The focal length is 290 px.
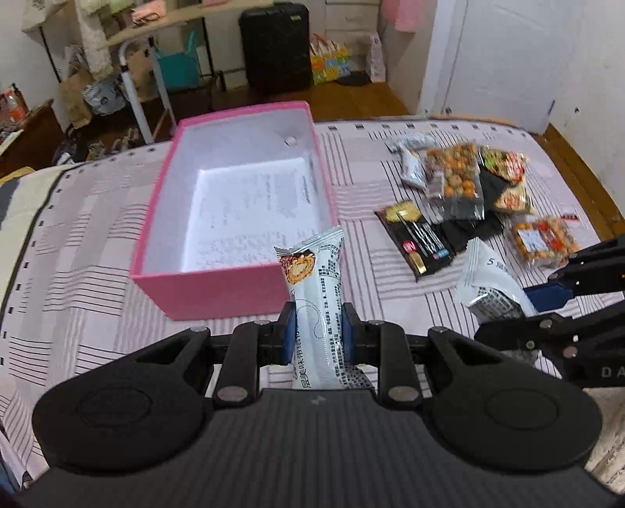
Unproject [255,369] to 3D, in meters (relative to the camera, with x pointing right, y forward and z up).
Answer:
(-0.017, 0.073, -0.035)

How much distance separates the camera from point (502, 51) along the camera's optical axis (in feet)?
3.313

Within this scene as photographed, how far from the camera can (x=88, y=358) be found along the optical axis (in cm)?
27.9

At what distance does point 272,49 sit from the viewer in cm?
128.1

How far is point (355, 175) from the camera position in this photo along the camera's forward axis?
46.9 cm

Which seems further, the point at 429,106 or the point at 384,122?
the point at 429,106

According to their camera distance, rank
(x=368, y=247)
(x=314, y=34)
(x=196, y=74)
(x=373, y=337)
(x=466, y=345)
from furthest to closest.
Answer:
(x=314, y=34)
(x=196, y=74)
(x=368, y=247)
(x=373, y=337)
(x=466, y=345)

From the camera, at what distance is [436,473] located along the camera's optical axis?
0.036 metres

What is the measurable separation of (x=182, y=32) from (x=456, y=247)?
180.8cm

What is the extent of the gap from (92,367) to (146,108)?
141.0 cm

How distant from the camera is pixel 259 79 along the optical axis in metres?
1.416

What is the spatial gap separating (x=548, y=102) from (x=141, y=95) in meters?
2.351

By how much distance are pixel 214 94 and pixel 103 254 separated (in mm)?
1522

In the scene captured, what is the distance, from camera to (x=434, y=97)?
1.271 meters

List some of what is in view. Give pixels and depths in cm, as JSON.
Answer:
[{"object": "pink box", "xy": [219, 289], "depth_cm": 27.0}, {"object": "white snack bar", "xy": [315, 285], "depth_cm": 13.2}, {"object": "bed", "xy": [98, 219], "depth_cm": 42.2}]

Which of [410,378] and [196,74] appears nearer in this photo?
[410,378]

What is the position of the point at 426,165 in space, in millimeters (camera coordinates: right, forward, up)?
(190, 469, 132)

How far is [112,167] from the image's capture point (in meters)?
0.513
